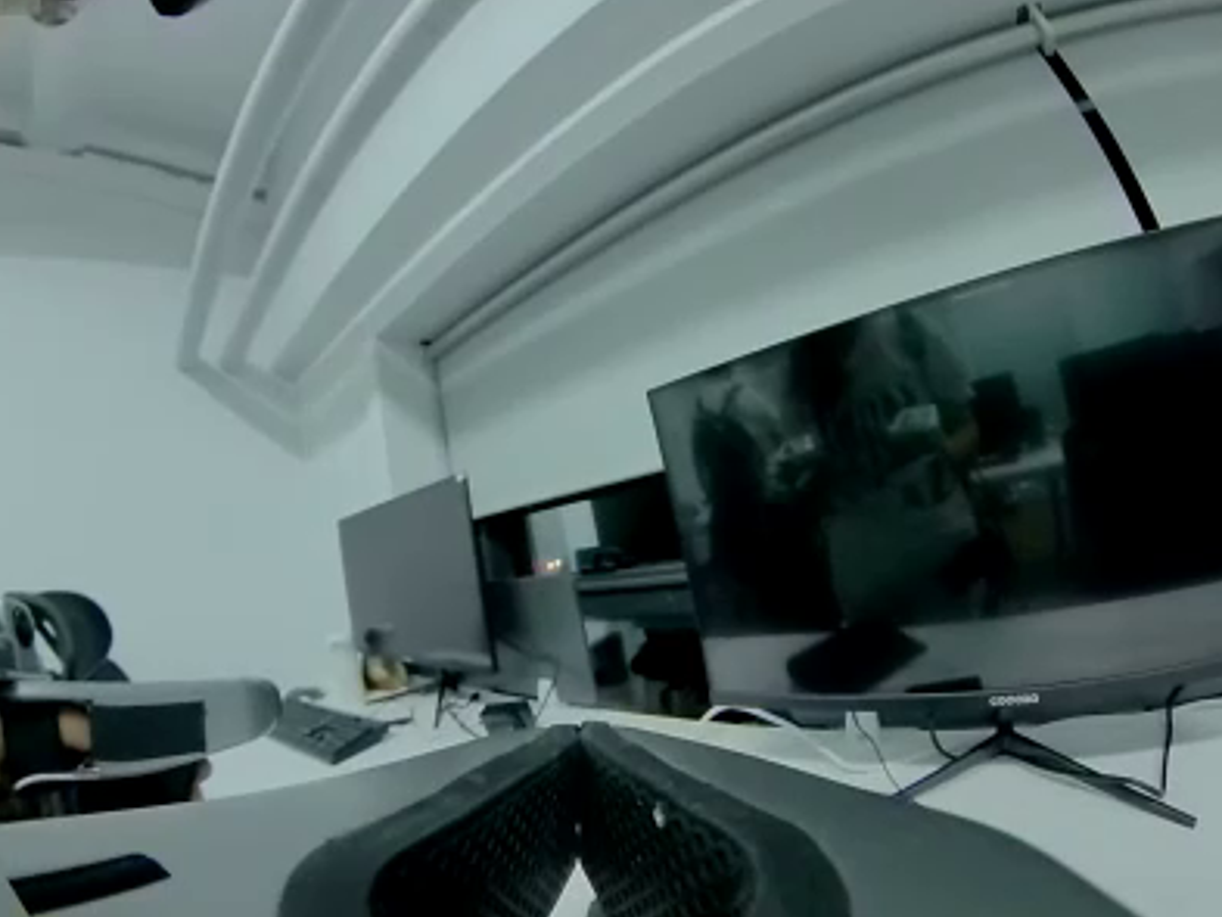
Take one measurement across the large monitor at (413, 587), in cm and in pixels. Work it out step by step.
Actual size ≈ 36.8 cm
Endpoints: (399, 497), (427, 669)
Apparent size = √((427 - 399)² + (669 - 497)²) = 174 px
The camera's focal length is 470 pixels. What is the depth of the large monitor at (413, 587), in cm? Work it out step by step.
Distance = focal length · actual size / apparent size = 470 · 36.8 / 174 = 99.4 cm
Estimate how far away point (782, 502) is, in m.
0.422
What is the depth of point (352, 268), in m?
1.280
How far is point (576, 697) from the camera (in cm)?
79.6
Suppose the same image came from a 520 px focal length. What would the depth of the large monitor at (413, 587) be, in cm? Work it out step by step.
Distance = focal length · actual size / apparent size = 520 · 36.8 / 174 = 110.0 cm
